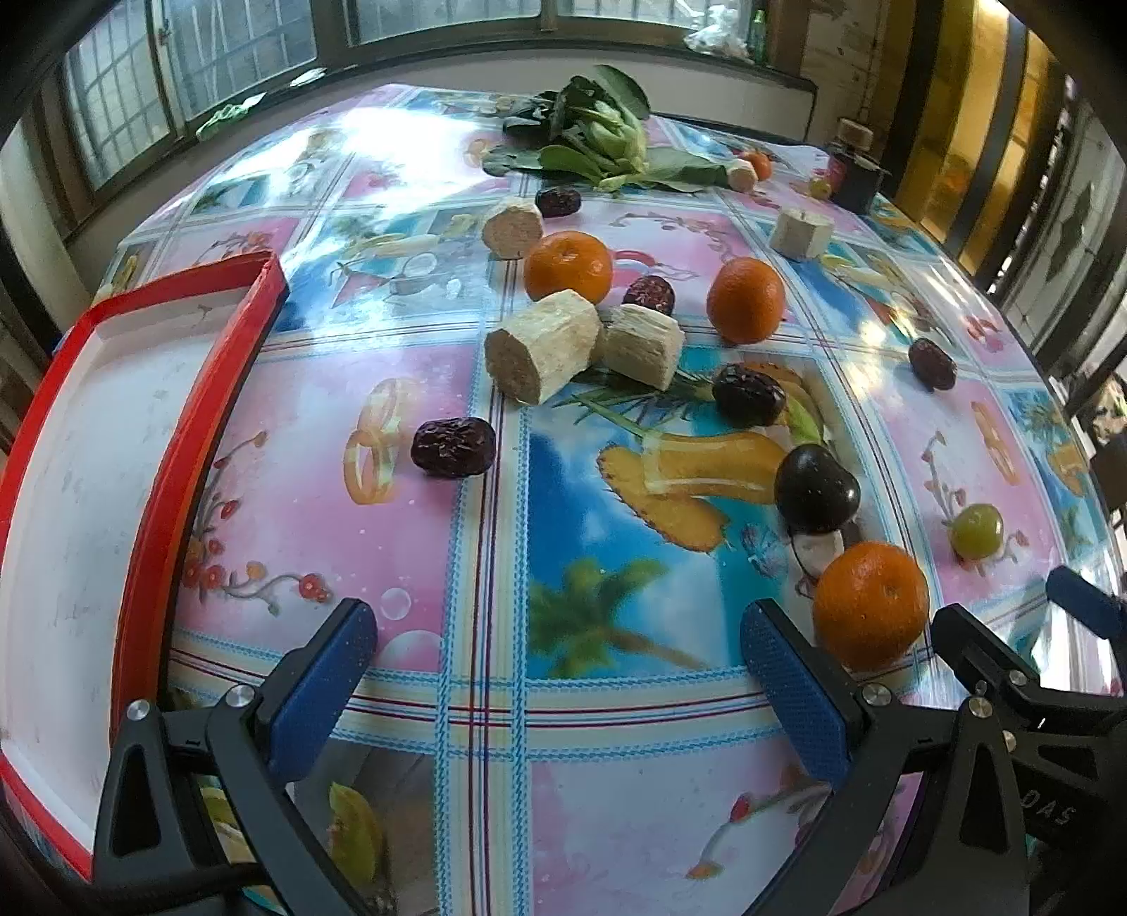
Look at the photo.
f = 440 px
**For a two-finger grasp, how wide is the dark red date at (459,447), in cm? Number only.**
1.7

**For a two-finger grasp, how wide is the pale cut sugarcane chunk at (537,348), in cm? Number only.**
2.6

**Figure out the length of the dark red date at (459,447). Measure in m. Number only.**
0.025

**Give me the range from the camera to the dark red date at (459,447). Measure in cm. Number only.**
12.0

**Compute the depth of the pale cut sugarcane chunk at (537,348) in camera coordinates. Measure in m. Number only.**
0.125

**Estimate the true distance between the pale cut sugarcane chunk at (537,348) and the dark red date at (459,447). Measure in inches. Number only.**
1.5

